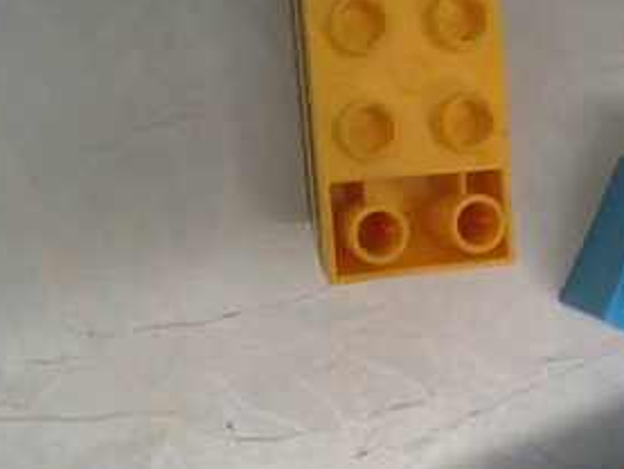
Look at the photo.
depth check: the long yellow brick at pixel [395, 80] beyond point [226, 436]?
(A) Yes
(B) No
B
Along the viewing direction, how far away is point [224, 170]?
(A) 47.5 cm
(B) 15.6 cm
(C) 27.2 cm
B
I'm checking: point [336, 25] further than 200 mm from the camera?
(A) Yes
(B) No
B
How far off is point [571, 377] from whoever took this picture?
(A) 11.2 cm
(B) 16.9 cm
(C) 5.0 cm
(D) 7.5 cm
B
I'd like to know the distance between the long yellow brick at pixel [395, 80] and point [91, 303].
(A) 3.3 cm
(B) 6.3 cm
B
